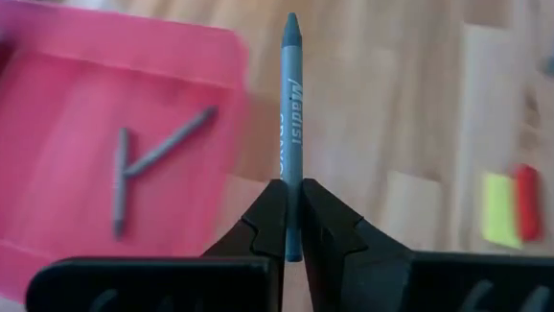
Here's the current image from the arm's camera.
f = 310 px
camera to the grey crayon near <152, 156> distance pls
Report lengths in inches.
about 9.8 in
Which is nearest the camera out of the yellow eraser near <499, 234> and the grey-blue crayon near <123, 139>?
the yellow eraser
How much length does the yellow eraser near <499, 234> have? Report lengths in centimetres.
about 4.9 cm
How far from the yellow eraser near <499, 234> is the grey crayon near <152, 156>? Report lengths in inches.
about 10.2 in
